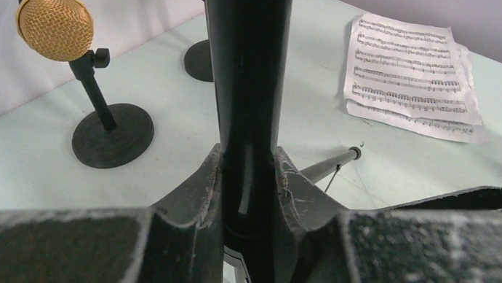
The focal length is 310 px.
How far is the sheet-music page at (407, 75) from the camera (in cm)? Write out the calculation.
Real span ~ 21.8 cm
Edge pixels: (347, 64), (473, 89)
Span in pixels = sqrt((473 - 347)**2 + (89 - 64)**2) = 128 px
Depth = focal length * real span / span in pixels = 310 * 21.8 / 128 = 52.8 cm
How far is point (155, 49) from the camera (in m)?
0.60
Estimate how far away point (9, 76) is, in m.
0.47
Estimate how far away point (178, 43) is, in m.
0.62
